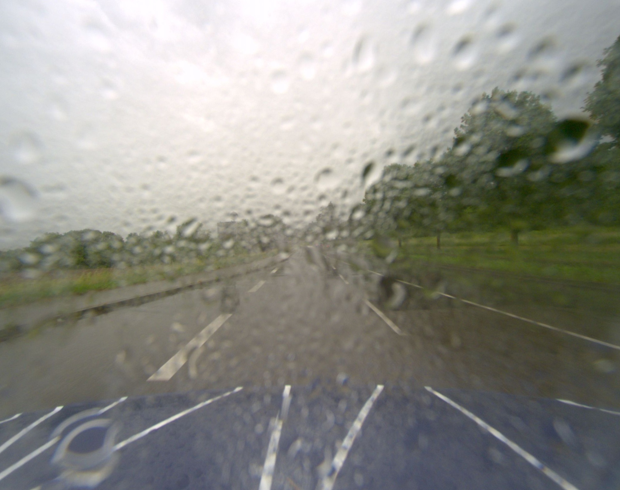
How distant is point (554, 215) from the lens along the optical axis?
17.7 meters

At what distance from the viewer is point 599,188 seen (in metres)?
17.0

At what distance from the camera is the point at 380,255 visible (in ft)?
87.9

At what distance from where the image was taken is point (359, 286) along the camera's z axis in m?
10.5

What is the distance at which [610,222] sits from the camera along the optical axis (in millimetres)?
56112

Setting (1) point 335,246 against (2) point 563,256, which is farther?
(1) point 335,246

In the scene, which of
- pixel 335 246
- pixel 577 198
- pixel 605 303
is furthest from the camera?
pixel 335 246

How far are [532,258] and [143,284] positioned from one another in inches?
808

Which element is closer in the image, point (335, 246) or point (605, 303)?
point (605, 303)

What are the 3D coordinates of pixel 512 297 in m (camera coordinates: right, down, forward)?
(13.95, 3.67, 20.31)

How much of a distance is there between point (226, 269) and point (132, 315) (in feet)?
31.0

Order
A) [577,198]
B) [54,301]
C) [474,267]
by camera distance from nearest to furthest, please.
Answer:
[54,301] → [474,267] → [577,198]

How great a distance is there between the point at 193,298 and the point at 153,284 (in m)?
3.47

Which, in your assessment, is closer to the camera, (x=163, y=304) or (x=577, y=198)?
(x=163, y=304)

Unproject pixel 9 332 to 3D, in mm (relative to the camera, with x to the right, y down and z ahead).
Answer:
(-6111, 1771, 5026)

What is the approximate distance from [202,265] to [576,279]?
1726 centimetres

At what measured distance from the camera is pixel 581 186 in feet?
56.3

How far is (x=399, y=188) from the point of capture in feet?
117

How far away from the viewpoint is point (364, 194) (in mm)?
39173

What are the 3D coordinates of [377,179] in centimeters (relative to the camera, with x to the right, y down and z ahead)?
(921, -908, 3941)

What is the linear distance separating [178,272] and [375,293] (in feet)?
29.4

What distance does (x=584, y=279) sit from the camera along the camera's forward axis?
9.87m

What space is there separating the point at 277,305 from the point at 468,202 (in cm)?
2260
